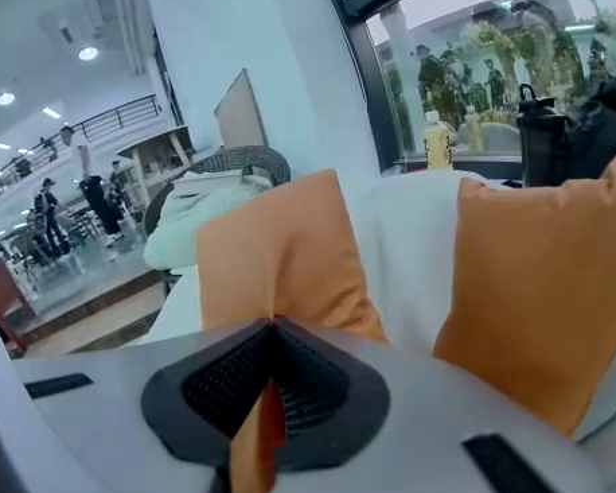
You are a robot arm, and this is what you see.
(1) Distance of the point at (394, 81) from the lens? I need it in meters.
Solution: About 0.608 meters.
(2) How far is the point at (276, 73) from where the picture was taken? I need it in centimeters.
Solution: 51.3 centimeters from the camera.
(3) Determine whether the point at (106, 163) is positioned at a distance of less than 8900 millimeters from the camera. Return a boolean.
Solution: true
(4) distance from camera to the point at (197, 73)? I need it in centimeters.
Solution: The camera is 101.0 centimeters from the point at (197, 73).
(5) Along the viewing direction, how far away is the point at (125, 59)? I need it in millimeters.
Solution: Roughly 2805 millimeters from the viewpoint.
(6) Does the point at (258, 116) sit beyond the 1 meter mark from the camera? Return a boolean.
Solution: false
